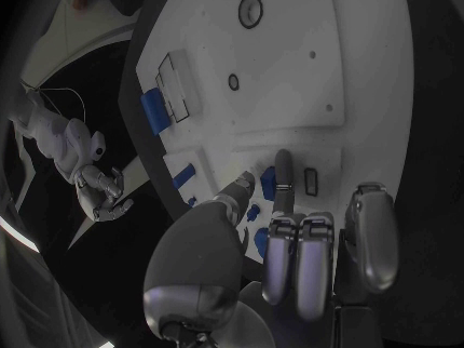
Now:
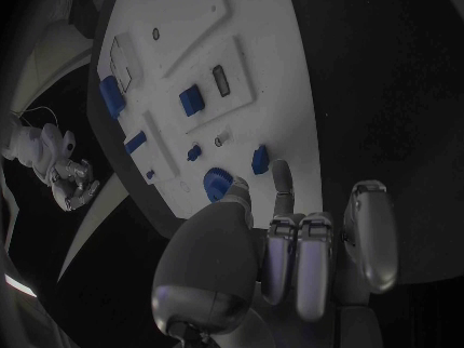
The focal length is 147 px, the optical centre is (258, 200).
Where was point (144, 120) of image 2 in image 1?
[196, 156]
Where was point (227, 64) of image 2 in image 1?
[323, 174]
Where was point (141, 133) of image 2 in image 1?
[190, 166]
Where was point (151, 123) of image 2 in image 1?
[204, 162]
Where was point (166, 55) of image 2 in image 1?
[245, 117]
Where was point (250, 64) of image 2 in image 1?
[344, 180]
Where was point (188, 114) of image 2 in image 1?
[266, 198]
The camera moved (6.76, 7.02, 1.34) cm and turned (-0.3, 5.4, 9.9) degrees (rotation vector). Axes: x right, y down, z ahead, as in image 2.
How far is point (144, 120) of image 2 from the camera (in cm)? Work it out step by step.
Same point in image 1: (196, 156)
Lens distortion: too large to triangulate
Depth by eye: about 18.2 cm
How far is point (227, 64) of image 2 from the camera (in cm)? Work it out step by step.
Same point in image 1: (323, 174)
Lens distortion: too large to triangulate
Depth by eye: about 10.8 cm
